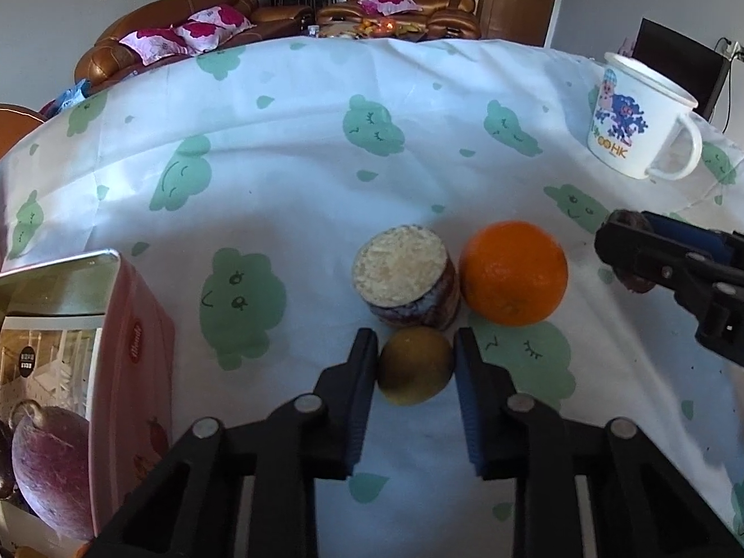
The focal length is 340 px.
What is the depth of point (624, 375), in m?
0.14
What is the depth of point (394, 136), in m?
0.25
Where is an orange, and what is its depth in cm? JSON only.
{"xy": [513, 266], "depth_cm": 12.6}
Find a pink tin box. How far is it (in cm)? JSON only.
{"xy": [129, 310], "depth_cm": 9.2}
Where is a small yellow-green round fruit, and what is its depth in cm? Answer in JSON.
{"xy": [416, 358], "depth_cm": 10.8}
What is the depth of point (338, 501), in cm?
9.3
